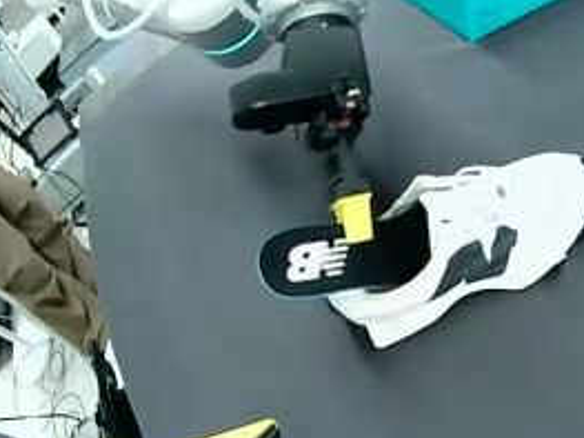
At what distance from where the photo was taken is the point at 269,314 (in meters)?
0.53

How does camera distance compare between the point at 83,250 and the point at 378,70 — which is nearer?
the point at 378,70

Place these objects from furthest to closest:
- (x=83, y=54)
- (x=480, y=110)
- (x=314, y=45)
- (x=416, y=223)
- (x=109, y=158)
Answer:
(x=83, y=54)
(x=109, y=158)
(x=480, y=110)
(x=416, y=223)
(x=314, y=45)

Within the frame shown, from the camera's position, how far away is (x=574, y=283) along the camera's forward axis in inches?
15.30

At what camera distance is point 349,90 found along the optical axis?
346 mm

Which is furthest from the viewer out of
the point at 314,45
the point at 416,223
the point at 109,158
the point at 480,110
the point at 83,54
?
the point at 83,54

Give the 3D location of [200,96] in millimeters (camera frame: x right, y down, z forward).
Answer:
(-170, -210, 797)

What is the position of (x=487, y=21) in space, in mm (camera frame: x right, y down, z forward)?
(254, -287, 576)

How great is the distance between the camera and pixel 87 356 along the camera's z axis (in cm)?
158.8

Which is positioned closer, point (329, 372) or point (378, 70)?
point (329, 372)

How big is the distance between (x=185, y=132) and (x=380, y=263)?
1.607ft

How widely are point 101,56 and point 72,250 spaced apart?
768 mm

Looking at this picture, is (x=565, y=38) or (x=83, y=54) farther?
(x=83, y=54)

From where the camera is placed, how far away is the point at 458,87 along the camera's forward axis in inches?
22.36

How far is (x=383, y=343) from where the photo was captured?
16.64 inches

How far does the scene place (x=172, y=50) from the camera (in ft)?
3.10

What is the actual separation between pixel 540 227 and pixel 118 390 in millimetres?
1061

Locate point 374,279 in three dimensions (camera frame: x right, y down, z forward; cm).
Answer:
(6.9, 5.0, 38.6)

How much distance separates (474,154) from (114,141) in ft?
2.20

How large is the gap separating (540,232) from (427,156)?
7.15 inches

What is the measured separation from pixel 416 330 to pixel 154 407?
0.35m

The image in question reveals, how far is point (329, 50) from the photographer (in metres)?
0.36

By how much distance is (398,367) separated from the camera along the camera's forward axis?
16.97 inches
